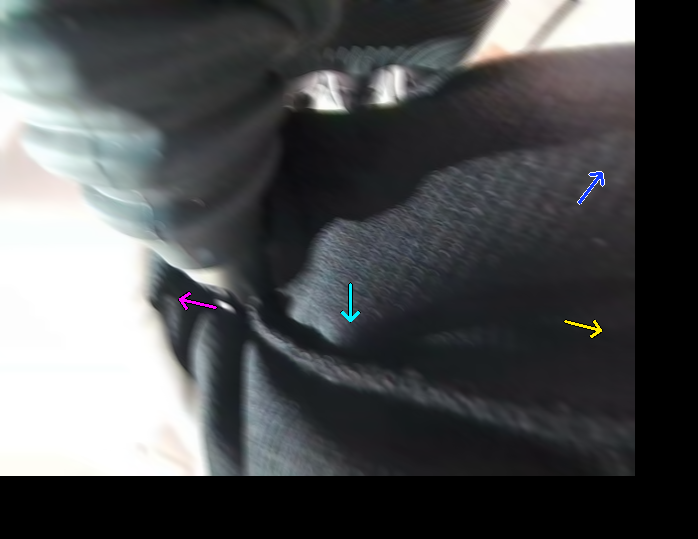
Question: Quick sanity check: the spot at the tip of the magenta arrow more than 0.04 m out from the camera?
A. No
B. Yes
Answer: B. Yes

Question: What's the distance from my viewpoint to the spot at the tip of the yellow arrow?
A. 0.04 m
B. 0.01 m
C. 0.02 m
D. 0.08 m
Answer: A. 0.04 m

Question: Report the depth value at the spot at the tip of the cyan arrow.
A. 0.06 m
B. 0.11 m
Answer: A. 0.06 m

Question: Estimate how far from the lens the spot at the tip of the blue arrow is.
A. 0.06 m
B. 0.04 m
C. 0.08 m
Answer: B. 0.04 m

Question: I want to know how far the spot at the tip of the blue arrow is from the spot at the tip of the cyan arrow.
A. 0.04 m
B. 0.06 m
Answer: A. 0.04 m

